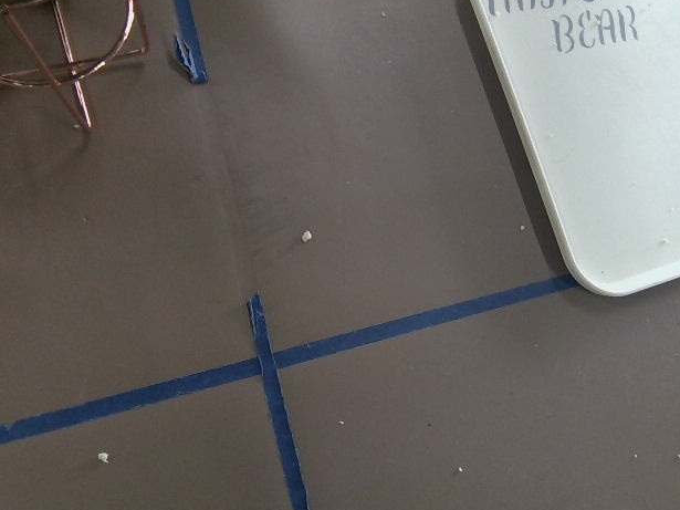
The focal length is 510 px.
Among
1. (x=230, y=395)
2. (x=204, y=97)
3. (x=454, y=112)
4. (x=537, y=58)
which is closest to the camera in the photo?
(x=230, y=395)

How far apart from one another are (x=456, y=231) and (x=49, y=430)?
0.854ft

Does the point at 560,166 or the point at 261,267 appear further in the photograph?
the point at 560,166

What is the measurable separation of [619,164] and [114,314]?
13.94 inches

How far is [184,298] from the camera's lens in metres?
0.292

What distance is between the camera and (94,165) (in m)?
0.295

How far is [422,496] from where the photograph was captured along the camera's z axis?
29.9 centimetres

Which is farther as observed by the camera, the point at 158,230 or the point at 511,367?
the point at 511,367

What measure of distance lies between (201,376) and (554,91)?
31.1 centimetres

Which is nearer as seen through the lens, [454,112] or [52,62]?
[52,62]

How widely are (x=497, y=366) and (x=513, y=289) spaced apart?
0.170 feet

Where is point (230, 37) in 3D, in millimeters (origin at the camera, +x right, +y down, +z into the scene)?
(-70, -140, 329)

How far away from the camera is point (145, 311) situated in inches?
11.25

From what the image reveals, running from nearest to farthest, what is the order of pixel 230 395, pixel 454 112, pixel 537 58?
pixel 230 395, pixel 454 112, pixel 537 58

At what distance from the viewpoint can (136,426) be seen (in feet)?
0.897

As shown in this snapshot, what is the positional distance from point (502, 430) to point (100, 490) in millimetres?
230

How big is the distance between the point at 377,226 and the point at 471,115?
108mm

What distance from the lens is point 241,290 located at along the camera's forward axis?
0.983ft

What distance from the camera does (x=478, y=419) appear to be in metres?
0.315

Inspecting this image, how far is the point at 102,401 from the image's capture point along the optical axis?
0.272 meters

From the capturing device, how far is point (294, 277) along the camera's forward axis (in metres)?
0.308

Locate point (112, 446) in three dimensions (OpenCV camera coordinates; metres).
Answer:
(-0.120, 0.101, 0.269)

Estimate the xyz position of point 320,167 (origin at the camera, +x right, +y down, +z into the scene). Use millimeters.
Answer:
(-13, -55, 325)
